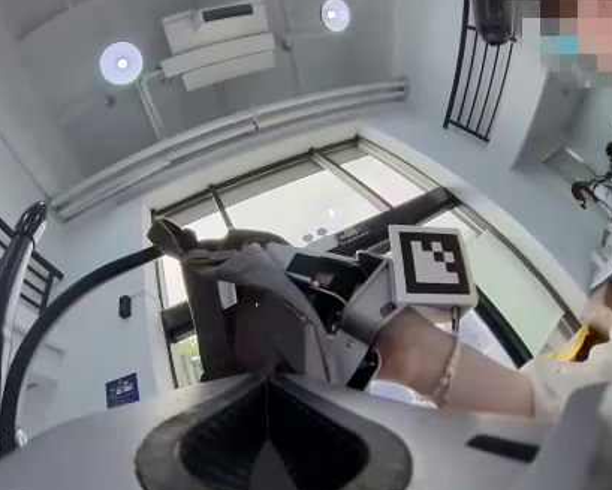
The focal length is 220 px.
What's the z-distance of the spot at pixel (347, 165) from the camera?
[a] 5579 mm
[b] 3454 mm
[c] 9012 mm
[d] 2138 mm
b
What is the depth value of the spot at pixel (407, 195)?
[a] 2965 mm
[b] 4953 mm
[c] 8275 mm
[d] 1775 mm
a
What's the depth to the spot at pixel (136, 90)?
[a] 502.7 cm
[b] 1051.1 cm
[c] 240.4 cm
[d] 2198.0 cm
c
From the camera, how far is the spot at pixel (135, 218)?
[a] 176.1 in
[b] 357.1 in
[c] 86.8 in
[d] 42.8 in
c
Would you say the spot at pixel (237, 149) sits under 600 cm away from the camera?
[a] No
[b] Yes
b
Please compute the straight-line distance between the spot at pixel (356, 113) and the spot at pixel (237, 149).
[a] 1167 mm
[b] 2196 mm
b
